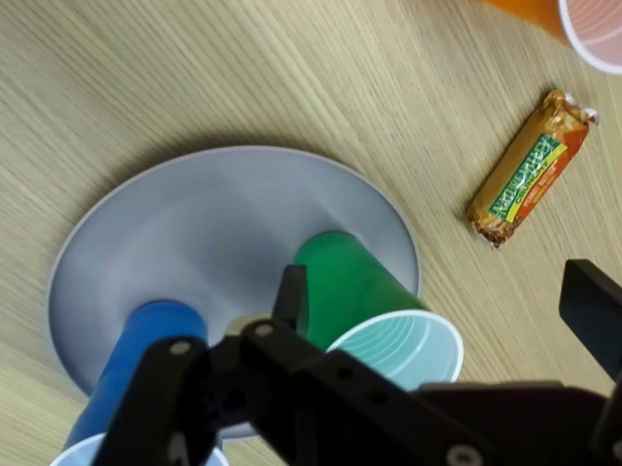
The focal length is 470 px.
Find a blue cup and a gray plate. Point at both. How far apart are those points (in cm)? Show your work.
Blue cup: pixel (164, 319), depth: about 31.9 cm
Gray plate: pixel (190, 237), depth: about 31.9 cm
Offset across the image: about 5.8 cm
Depth offset = 31.9 - 31.9 = 0.0 cm
Straight-line distance = sqrt(offset across the image^2 + depth offset^2) = sqrt(5.8^2 + 0.0^2) = 5.8 cm
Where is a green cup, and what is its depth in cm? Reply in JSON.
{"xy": [372, 321], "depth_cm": 24.1}
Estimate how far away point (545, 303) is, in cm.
46.0
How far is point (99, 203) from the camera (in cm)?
27.8
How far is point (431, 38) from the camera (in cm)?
29.9
